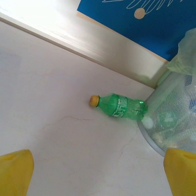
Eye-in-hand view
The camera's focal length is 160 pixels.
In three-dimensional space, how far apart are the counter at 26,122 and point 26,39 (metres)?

around 0.31 m

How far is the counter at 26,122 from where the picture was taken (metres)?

around 0.31 m

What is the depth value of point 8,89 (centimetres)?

around 34 cm

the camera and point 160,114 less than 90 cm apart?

yes

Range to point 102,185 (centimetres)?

around 30 cm

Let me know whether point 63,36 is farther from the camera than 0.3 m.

yes

